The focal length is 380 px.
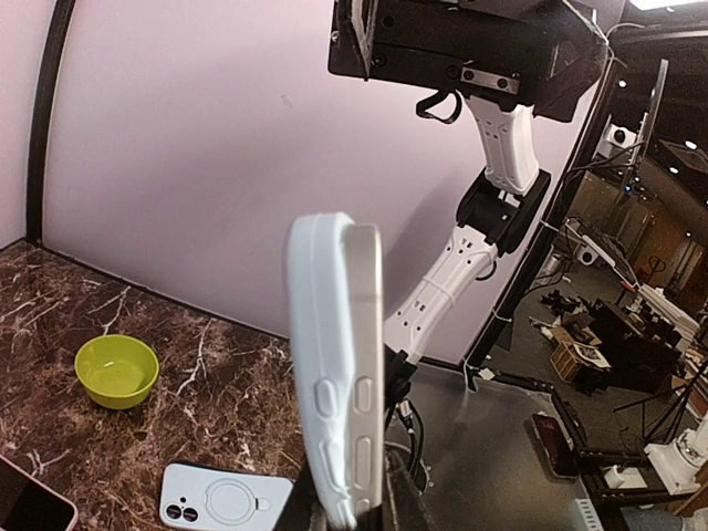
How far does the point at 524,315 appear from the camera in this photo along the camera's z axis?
3.435 metres

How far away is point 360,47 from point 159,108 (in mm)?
558

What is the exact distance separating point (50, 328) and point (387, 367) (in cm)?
51.2

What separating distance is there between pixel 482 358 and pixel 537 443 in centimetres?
21.4

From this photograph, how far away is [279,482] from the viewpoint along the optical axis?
38.8 cm

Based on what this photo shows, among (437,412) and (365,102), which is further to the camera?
(437,412)

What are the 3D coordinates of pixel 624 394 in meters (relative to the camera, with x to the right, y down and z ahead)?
(2.518, 1.143, 2.650)

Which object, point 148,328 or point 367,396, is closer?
point 367,396

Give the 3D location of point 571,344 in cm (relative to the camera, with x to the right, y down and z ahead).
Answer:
(187.6, 64.0, 272.6)

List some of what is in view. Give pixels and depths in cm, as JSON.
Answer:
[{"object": "pale blue phone case", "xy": [321, 365], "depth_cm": 6.8}]

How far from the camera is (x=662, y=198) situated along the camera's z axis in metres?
3.504

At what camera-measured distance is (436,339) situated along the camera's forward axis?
75.9 cm

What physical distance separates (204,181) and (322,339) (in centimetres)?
63.8

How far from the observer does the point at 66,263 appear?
1.989 feet

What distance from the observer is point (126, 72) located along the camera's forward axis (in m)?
0.550

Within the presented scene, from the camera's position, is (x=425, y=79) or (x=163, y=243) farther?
(x=163, y=243)

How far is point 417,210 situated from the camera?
0.645 m

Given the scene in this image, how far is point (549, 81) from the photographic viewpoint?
0.169 metres
